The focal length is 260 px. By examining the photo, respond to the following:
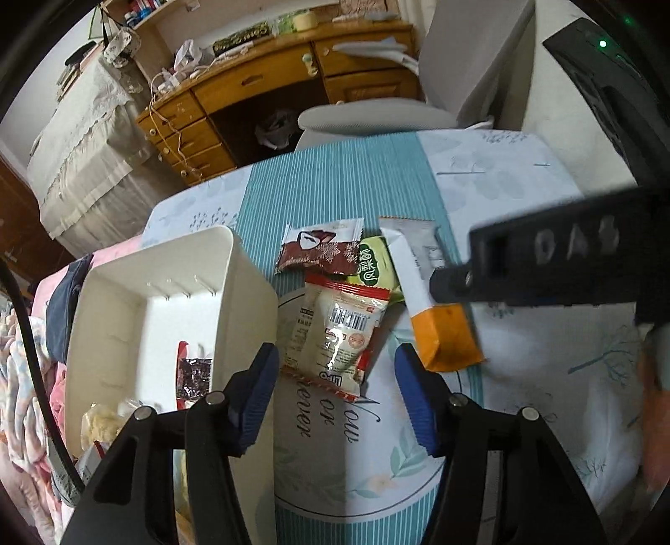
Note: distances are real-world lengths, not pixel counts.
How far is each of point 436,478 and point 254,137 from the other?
4.852 feet

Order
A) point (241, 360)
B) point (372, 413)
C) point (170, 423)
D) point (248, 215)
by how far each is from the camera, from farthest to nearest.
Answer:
1. point (248, 215)
2. point (372, 413)
3. point (241, 360)
4. point (170, 423)

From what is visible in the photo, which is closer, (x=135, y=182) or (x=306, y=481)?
(x=306, y=481)

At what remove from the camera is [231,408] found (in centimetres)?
7.3

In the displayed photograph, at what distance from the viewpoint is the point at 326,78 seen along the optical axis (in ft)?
2.284

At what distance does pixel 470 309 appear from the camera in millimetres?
184

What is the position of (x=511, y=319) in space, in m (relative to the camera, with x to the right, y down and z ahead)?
(0.143, 0.028, 0.172)

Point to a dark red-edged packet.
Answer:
[193, 375]

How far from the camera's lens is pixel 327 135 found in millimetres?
332

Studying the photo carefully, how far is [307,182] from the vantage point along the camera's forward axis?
0.931 ft

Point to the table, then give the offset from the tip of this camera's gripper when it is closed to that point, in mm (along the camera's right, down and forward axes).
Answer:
(545,377), offset (169, 40, 14)

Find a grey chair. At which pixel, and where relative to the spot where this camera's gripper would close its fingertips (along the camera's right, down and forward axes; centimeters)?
[377, 118], offset (6.0, -26.1, 16.4)

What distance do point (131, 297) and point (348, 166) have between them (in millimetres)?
319

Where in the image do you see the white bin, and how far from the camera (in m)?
[235,302], 0.146 m

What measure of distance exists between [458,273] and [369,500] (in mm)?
171

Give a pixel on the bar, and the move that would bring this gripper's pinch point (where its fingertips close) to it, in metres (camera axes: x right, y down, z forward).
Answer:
(436,319), offset (0.068, -0.012, 0.030)

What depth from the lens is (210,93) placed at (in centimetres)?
70.0

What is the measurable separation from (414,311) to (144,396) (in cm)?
29.6

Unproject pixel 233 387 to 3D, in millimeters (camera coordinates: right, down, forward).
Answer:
(-36, 38, 84)

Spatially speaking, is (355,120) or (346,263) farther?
(355,120)

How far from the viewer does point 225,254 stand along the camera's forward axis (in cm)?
18.7

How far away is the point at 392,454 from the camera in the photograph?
0.504 feet

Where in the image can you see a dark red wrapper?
(320, 250)
